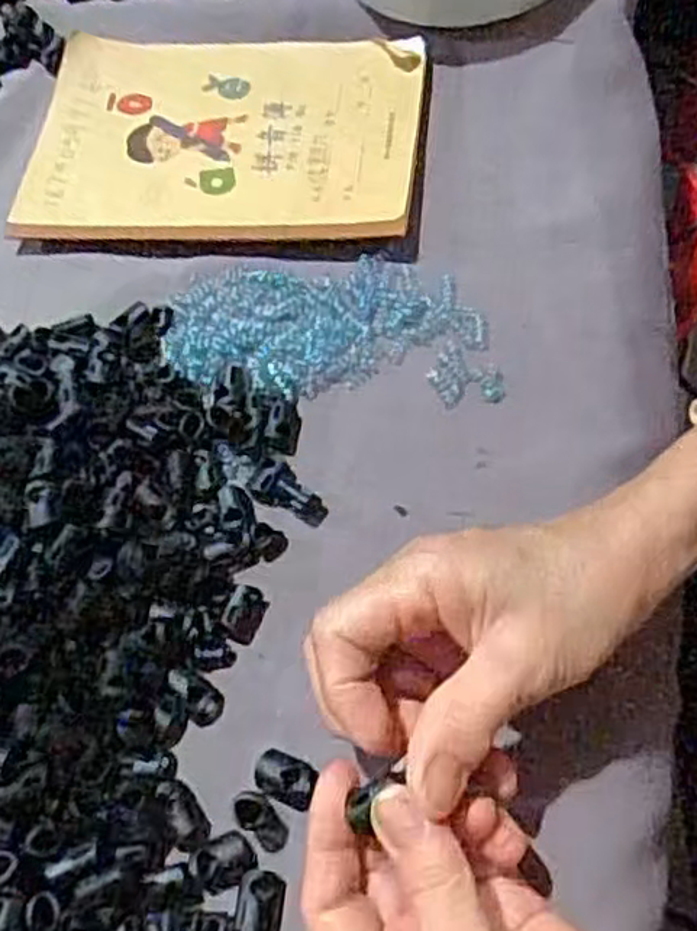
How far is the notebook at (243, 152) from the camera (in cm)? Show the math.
Edges: (37, 136), (420, 147)
Actual span ~ 20.9 cm
Span in pixels = sqrt((420 - 37)**2 + (147 - 136)**2) = 383 px
Focal length ~ 930 px
Distance = focal length * actual span / span in pixels = 930 * 20.9 / 383 = 50.7 cm
